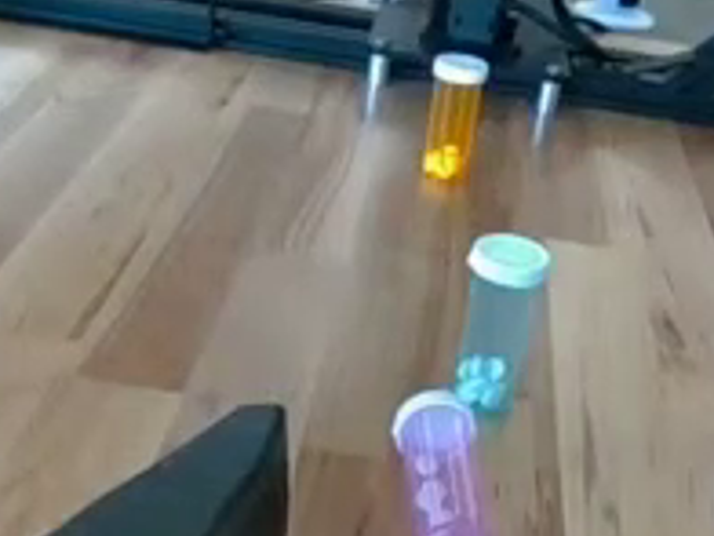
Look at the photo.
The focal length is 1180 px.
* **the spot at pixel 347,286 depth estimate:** 49.8 cm
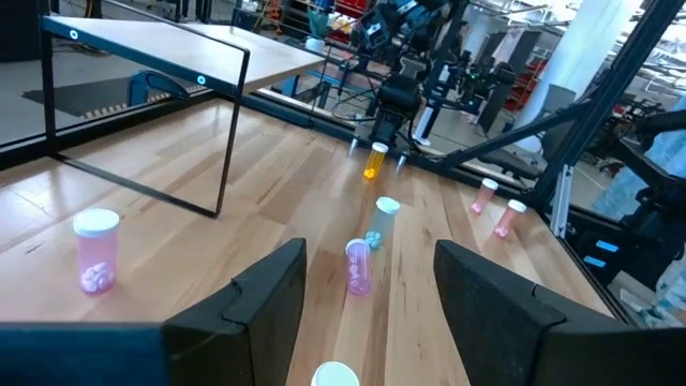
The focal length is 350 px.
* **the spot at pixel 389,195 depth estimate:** 57.8 cm
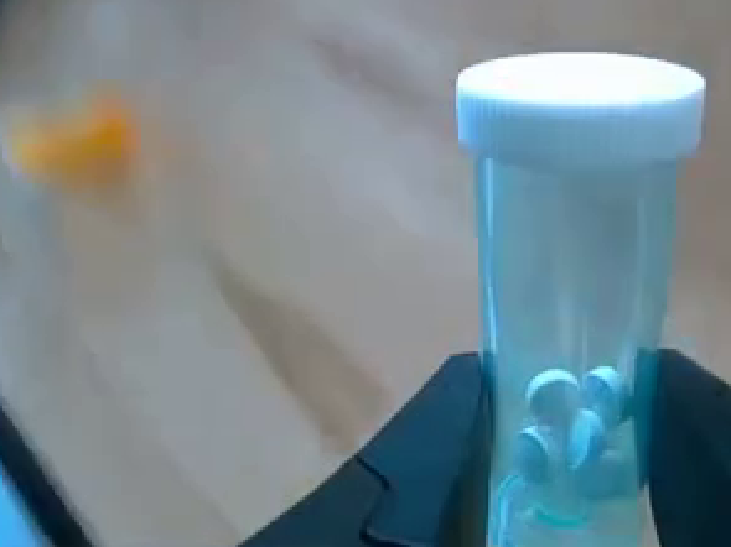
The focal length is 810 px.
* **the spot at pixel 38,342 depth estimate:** 40.9 cm
